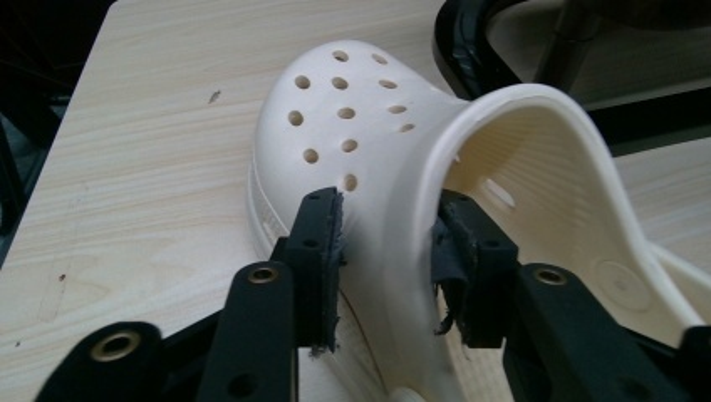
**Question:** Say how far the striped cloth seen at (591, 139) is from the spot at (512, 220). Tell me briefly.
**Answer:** No striped cloth in view, so I can't say.

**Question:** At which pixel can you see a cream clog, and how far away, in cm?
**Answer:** (352, 108), 15.9 cm

